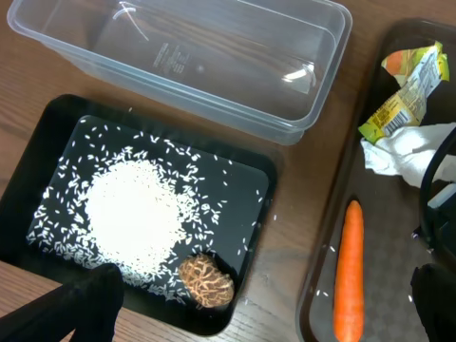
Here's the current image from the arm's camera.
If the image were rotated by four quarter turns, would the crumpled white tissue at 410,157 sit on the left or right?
Right
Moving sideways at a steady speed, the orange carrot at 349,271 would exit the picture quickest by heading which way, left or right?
Right
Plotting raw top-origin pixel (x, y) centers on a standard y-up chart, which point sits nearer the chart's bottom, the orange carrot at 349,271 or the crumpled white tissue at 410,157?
The crumpled white tissue
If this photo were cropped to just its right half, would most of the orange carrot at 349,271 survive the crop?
Yes
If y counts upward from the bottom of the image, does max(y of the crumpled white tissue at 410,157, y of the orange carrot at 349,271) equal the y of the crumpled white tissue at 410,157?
Yes
